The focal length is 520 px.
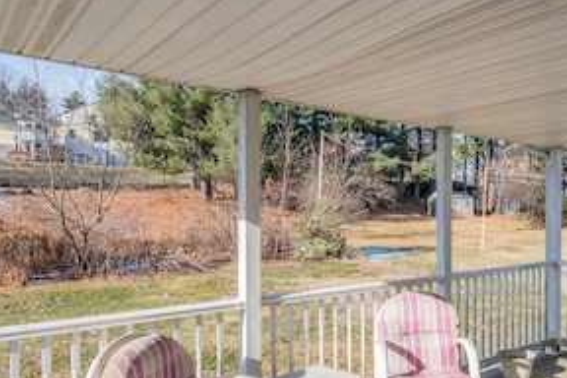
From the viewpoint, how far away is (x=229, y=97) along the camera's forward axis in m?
11.4

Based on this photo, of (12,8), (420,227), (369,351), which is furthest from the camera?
(420,227)

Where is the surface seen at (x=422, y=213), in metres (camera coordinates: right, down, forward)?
(3.98, 0.70, 14.25)

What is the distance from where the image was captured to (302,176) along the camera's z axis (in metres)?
11.9

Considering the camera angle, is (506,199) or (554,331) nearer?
(554,331)

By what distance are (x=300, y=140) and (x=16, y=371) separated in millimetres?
9585

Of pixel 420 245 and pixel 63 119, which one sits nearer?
pixel 63 119

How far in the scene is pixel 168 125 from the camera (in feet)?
36.5

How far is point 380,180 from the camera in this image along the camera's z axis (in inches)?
521

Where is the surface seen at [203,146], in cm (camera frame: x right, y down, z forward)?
(-145, -84, 1150)

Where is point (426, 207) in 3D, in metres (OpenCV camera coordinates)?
(4.14, 0.54, 14.42)

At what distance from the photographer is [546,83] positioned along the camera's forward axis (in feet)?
10.0

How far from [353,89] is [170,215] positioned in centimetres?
764

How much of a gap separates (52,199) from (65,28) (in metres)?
7.55

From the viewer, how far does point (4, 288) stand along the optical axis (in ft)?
30.6

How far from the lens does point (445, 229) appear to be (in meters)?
4.59

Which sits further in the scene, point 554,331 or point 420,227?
point 420,227

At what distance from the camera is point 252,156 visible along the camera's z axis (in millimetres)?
3777

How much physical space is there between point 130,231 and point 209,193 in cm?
172

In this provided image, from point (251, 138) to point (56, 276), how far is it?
704 centimetres

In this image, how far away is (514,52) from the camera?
2520 millimetres

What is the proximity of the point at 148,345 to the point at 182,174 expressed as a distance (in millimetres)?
8394

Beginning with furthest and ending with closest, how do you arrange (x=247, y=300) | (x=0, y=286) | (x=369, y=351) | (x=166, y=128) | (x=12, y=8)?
(x=166, y=128), (x=0, y=286), (x=369, y=351), (x=247, y=300), (x=12, y=8)
